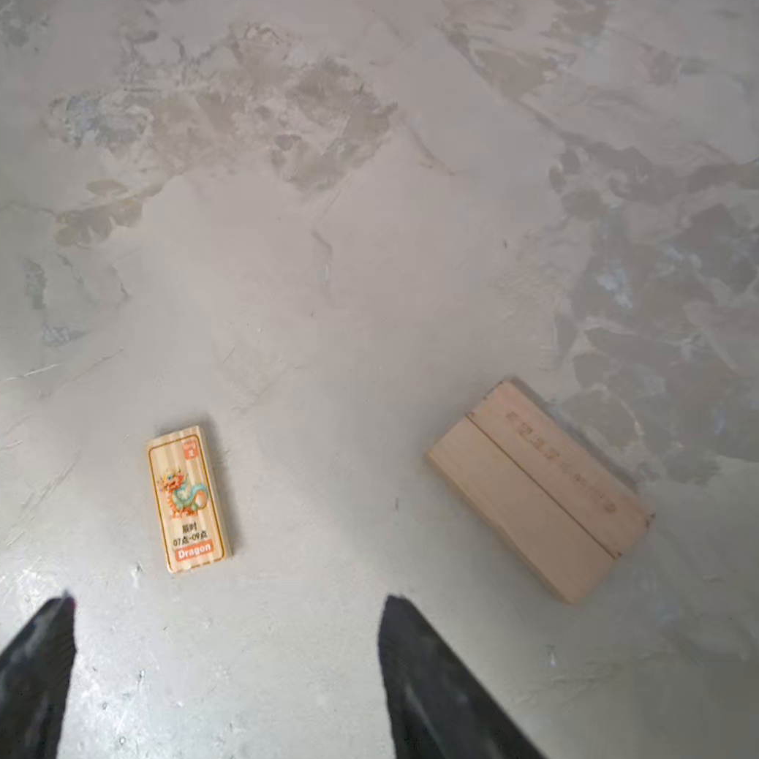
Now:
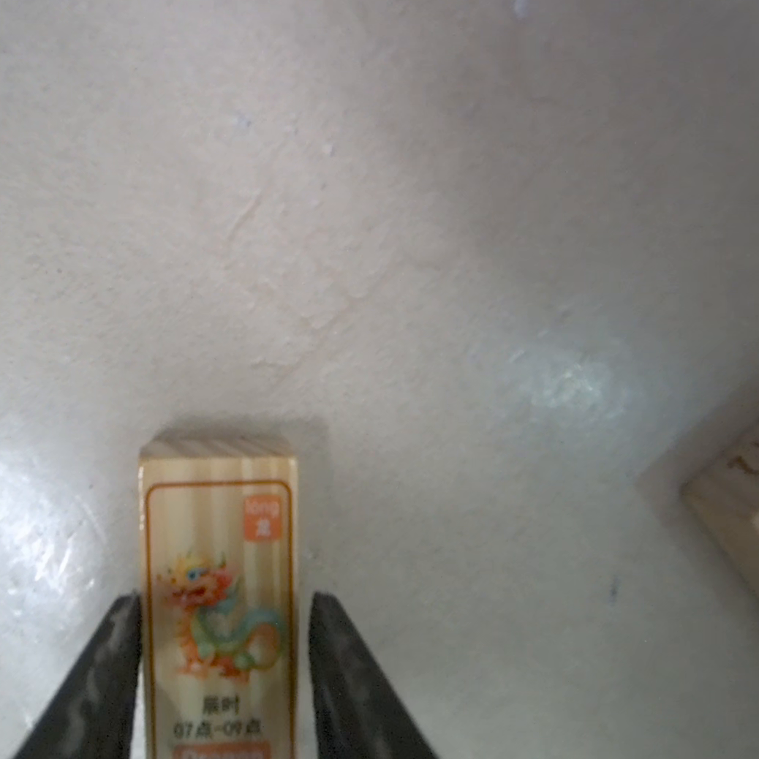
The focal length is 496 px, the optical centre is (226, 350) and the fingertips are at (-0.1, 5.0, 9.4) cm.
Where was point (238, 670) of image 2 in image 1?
[193, 511]
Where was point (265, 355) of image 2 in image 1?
[236, 404]
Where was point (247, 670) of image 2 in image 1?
[196, 510]
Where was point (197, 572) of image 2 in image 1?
[170, 476]
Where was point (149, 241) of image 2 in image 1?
[194, 364]
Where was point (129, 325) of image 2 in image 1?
[185, 394]
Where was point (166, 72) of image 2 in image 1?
[203, 308]
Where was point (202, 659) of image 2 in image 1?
[179, 510]
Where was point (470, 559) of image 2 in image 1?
[326, 489]
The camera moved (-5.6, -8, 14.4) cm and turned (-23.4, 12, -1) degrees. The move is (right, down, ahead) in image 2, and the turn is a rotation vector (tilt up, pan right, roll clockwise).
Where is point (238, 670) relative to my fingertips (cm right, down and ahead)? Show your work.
In image 1: (193, 511)
Lens distortion: small
Corrected for the turn = (193, 511) rotated by (23.4, -12, 1) degrees = (87, 303)
Disparity in y = 303 - 670 = -367 px
Pixels from centre = 303 - 350 = -47 px
Depth = (focal length × move down - pixels from centre × move ahead) / disparity = (496 × (-8) - (-47) × 14.4) / (-367) = (-3968 - (-676.8)) / (-367) = -3291.2 / (-367) = 9.0 cm
Right of the camera ≈ 0.2 cm
Down from the camera ≈ 5.4 cm
From the fingertips = (right, down, depth) - fingertips = (0.2, 5.4, 9.0) - (-0.1, 5.0, 9.4) = (0.3, 0.4, -0.4) cm
If I closed now, would that point be between the fingertips? yes
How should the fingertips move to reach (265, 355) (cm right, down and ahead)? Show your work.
In image 1: (236, 404)
Lens distortion: small
Corrected for the turn = (236, 404) rotated by (23.4, -12, 1) degrees = (129, 194)
Disparity in y = 194 - 355 = -161 px
Pixels from centre = 194 - 350 = -156 px
Depth = (focal length × move down - pixels from centre × move ahead) / disparity = (496 × (-8) - (-156) × 14.4) / (-161) = (-3968 - (-2246.4)) / (-161) = -1721.6 / (-161) = 10.7 cm
Right of the camera = (x - centre x) × depth / focal length = (265 - 226) × 10.7 / 496 = 0.8 cm
Down from the camera = (y - centre y) × depth / focal length = (355 - 350) × 10.7 / 496 = 0.1 cm
From the fingertips = (right, down, depth) - fingertips = (0.8, 0.1, 10.7) - (-0.1, 5.0, 9.4) = (0.9, -4.9, 1.3) cm
If I closed now, would that point be between the fingertips? no
